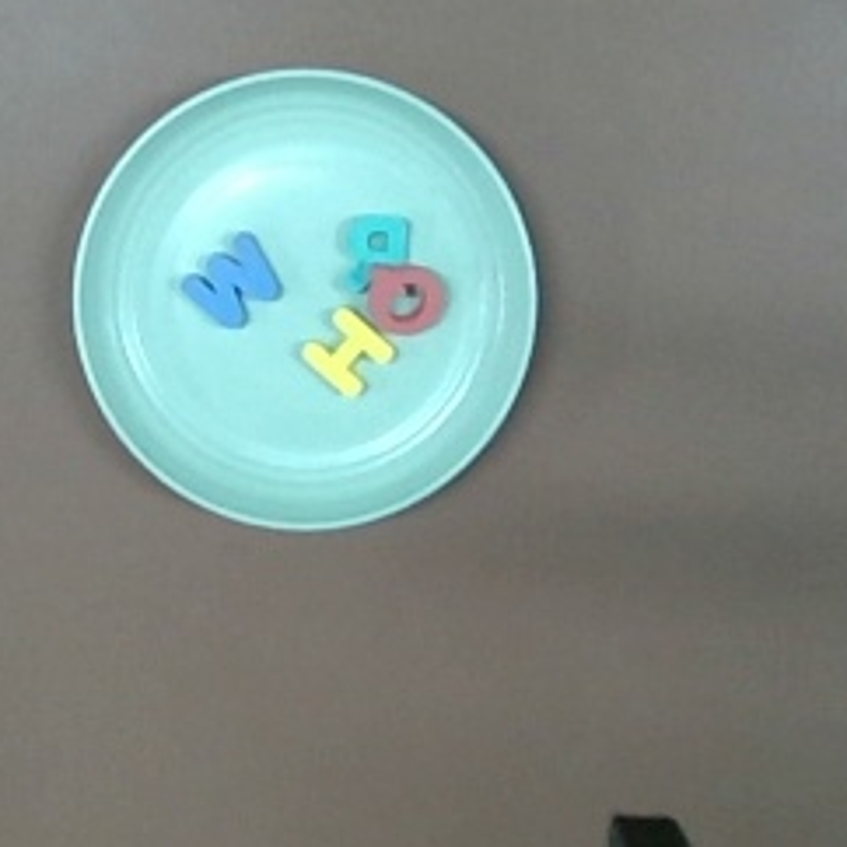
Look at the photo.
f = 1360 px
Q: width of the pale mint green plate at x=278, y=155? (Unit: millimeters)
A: 198
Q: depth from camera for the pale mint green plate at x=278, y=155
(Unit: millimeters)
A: 596
